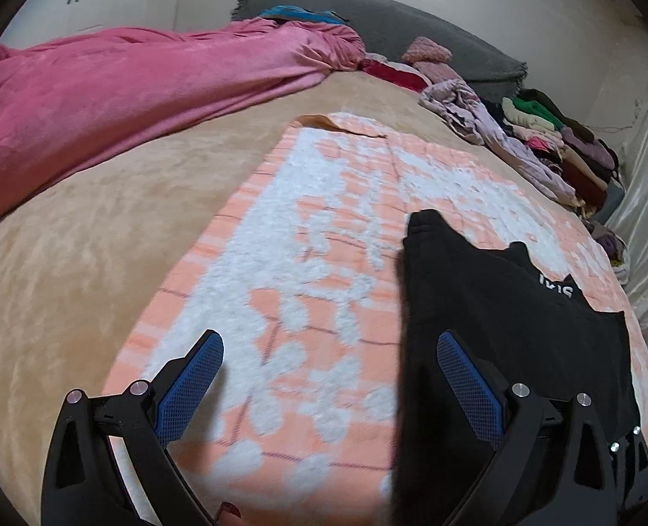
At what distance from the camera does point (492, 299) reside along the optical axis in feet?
0.523

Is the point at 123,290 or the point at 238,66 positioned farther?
the point at 238,66

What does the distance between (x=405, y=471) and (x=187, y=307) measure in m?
0.151

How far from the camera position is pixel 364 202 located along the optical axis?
0.819ft

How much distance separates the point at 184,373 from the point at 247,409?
0.051 m

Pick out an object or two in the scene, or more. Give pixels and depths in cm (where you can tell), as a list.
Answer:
- orange-and-white patterned blanket (311, 254): 18.8 cm
- black garment (514, 313): 15.6 cm
- pink duvet (127, 90)
- tan bed (71, 254)
- grey pillow (458, 47)

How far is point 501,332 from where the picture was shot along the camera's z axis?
0.144m

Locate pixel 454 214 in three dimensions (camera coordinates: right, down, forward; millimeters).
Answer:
(156, -58, 286)

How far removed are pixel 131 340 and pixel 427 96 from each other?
1103 mm

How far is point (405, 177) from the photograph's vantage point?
31.7cm

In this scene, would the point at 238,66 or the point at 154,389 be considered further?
the point at 238,66

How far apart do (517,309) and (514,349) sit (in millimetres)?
38

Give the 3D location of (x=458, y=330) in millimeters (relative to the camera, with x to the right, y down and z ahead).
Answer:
(78, 40, 138)

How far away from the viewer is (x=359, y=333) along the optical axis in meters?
0.156

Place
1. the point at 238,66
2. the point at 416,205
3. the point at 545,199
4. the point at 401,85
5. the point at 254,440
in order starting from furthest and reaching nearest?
the point at 401,85 → the point at 545,199 → the point at 238,66 → the point at 416,205 → the point at 254,440

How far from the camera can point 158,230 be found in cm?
17.3

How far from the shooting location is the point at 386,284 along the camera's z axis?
18.6cm

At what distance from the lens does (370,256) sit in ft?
0.658
